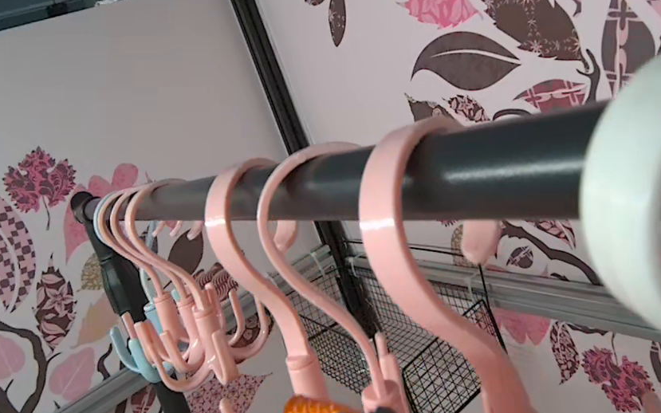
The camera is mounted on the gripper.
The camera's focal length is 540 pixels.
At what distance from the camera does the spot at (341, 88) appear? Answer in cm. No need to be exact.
Roughly 80 centimetres

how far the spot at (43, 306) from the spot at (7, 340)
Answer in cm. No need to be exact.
Roughly 5 centimetres

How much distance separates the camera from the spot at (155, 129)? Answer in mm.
Roughly 859 millimetres

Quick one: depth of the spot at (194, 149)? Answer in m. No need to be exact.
Roughly 0.89 metres

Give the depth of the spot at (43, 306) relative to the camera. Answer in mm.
Roughly 793 millimetres

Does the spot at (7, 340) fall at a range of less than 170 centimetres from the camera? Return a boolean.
True

